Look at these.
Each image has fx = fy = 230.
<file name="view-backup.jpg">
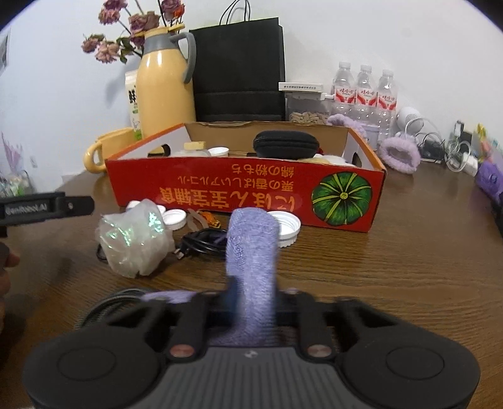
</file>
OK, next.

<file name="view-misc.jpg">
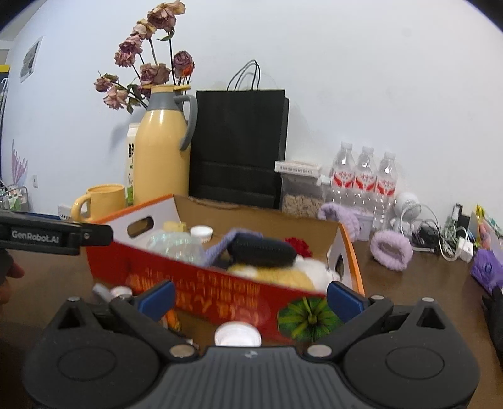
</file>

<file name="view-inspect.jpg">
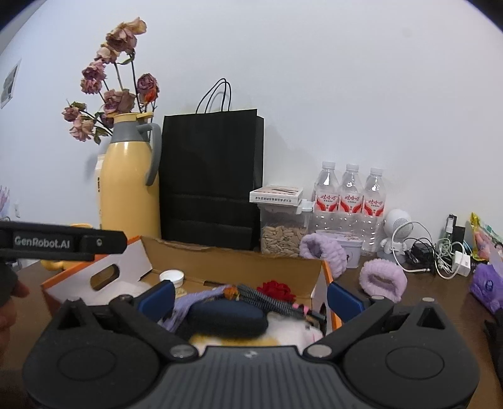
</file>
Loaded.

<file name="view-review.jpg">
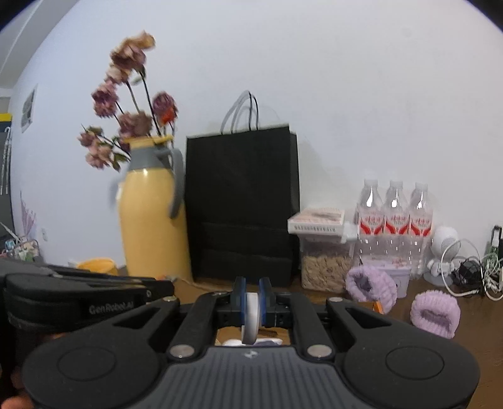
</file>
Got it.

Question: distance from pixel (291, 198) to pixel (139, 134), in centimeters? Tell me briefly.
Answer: Just about 35.3cm.

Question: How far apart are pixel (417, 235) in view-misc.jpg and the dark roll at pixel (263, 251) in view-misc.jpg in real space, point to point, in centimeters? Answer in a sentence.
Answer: It comes to 55.8cm.

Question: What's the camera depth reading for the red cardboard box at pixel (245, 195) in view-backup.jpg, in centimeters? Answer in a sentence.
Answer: I'd say 23.3cm.

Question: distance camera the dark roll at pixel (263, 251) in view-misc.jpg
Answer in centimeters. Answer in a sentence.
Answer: The depth is 22.5cm.

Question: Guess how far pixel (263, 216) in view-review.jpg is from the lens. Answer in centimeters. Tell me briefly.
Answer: 46.6cm, roughly.

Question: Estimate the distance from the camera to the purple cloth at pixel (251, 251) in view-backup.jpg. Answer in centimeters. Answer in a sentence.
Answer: It's about 11.9cm away.

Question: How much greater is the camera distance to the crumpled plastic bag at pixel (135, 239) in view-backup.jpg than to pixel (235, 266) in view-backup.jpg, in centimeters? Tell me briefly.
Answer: by 3.8cm

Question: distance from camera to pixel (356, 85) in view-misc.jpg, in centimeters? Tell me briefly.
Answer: Approximately 51.9cm.

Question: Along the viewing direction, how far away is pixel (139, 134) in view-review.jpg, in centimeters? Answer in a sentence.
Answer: It's roughly 43.9cm from the lens.

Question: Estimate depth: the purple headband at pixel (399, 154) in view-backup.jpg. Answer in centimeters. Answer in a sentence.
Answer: It's about 37.6cm away.

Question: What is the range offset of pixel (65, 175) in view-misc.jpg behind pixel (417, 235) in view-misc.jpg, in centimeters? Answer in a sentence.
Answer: My estimate is 37.7cm.

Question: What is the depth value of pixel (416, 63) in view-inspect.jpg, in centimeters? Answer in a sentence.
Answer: Pixel (416, 63) in view-inspect.jpg sits about 42.1cm away.

